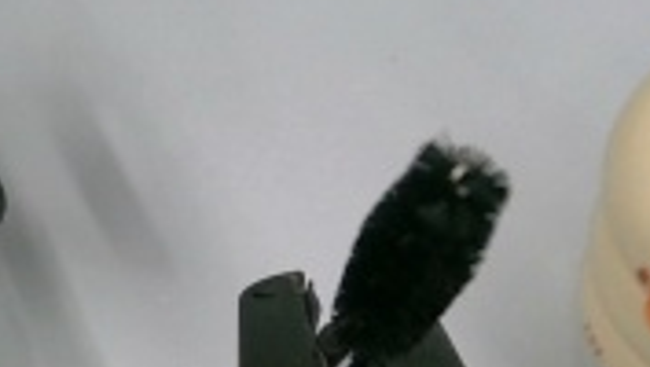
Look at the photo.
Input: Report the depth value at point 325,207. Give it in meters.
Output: 0.326m
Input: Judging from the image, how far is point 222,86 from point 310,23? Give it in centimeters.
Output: 5.2cm
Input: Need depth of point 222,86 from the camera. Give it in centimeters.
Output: 37.6cm
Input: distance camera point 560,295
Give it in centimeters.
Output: 28.6cm
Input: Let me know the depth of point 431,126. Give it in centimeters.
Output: 34.0cm
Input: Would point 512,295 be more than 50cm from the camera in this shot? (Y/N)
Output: N
